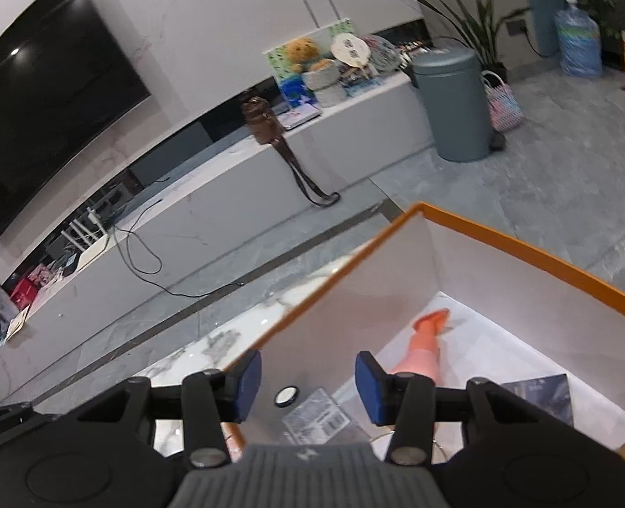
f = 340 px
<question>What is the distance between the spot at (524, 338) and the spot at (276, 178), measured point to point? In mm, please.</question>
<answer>1099 millimetres</answer>
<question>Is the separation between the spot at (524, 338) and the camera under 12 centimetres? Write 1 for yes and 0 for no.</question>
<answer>0</answer>
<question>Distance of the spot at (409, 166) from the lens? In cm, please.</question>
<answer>126.2 centimetres</answer>
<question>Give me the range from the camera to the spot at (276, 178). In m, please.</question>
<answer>1.239 metres</answer>
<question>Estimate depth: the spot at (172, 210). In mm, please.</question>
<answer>1199 millimetres</answer>
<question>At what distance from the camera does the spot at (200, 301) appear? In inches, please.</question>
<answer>47.9 inches</answer>
